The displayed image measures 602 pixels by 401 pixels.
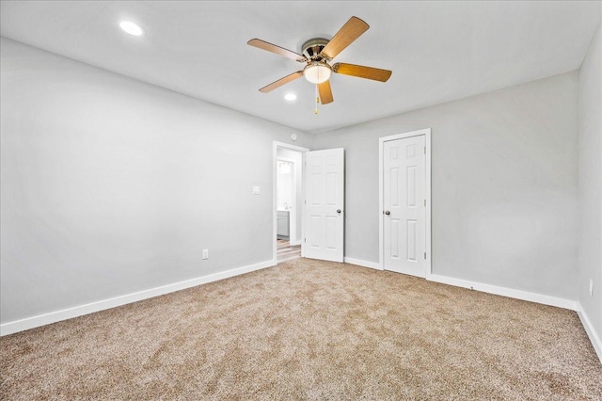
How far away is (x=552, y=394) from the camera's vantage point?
1.45 metres

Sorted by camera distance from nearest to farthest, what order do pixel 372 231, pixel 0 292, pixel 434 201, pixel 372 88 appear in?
pixel 0 292 < pixel 372 88 < pixel 434 201 < pixel 372 231

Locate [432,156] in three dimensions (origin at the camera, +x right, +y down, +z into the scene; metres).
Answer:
(1.86, -0.62, 3.55)

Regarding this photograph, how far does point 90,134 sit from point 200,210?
1.40m

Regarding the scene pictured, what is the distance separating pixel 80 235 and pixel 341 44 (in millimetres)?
2930

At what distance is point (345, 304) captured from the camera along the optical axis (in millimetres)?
2701

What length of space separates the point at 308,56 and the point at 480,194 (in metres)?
2.66

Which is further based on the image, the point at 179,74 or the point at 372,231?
the point at 372,231

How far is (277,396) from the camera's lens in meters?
1.44

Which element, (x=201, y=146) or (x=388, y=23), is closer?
(x=388, y=23)

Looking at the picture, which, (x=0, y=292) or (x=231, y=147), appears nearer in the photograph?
(x=0, y=292)

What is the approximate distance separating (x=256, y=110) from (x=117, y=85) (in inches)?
66.2

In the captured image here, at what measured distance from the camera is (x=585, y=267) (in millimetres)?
2303

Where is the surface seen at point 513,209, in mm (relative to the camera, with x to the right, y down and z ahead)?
(2468, 104, 2920)

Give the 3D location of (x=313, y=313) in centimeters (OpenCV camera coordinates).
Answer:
(13, 112, 247)

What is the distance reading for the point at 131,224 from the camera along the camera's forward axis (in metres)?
2.78

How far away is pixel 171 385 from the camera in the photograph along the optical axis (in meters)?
1.53

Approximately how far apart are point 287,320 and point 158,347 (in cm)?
105

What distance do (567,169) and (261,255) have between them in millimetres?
3932

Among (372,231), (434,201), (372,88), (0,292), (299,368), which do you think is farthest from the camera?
(372,231)

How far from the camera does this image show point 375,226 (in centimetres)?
419

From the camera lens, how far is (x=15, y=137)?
2.15 metres

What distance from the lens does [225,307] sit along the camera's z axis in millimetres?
2645
